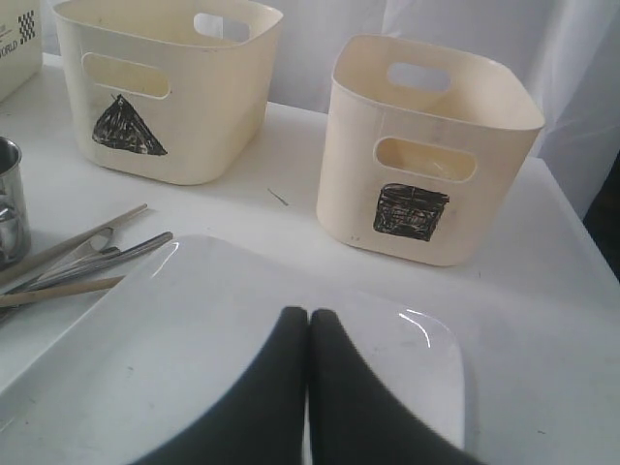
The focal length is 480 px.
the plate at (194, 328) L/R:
Left
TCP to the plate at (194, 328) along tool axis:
20.0 cm
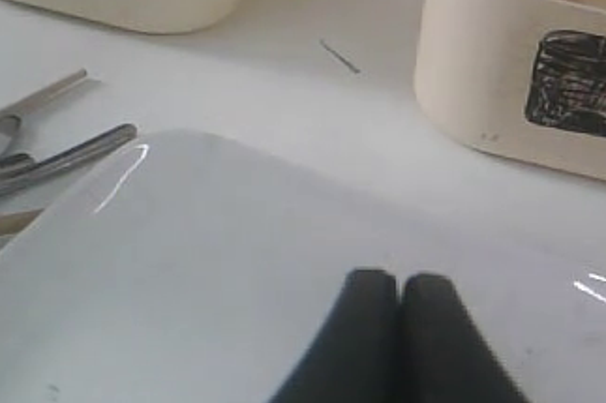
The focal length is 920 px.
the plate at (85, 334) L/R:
Left
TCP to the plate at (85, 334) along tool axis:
18.5 cm
